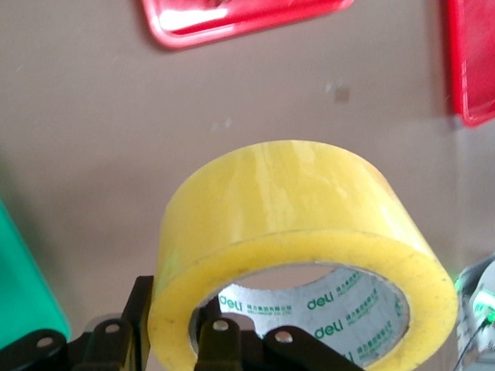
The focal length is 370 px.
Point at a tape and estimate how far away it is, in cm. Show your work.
Pixel: (275, 205)
Endpoints: (157, 261), (437, 260)
Size in pixels = sqrt((437 - 157)**2 + (261 - 260)**2) = 280 px
Physical size ~ 9.1 cm
Distance = focal length * physical size / size in pixels = 370 * 9.1 / 280 = 12.0 cm
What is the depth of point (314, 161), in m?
0.132
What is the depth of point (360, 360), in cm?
15.1
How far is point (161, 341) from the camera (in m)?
0.134
